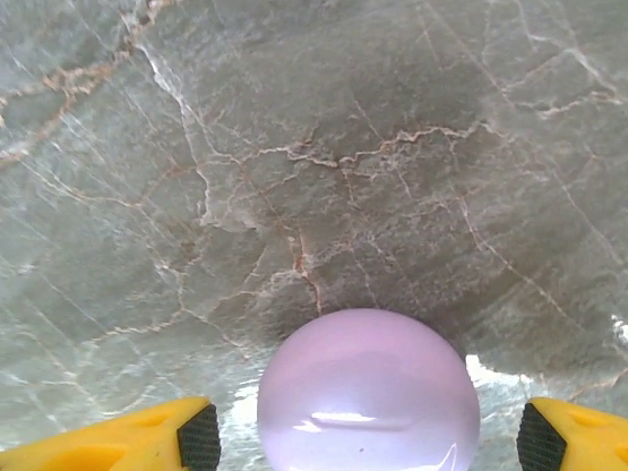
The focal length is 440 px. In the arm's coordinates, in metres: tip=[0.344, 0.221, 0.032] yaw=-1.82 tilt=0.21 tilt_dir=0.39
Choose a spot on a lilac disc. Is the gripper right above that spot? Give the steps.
Lilac disc: at (368, 413)
Spot straight below the gripper: (368, 417)
Gap right in the picture ≈ 0.000 m
Gap up in the picture ≈ 0.004 m
Picture right, in the arm's axes = (cos(yaw), sin(yaw)) = (cos(-1.82), sin(-1.82)) = (-0.247, -0.969)
Picture up, in the arm's axes = (-sin(yaw), cos(yaw)) = (0.969, -0.247)
Move = gap right × picture right + gap up × picture up = 0.000 × (-0.247, -0.969) + 0.004 × (0.969, -0.247) = (0.004, -0.001) m
Target = tip + move = (0.344, 0.221) + (0.004, -0.001) = (0.348, 0.220) m
Length of the move = √(0.004² + (-0.001)²) = 0.004 m
Lined up (within 0.02 m)? 0.004 < 0.02, so yes
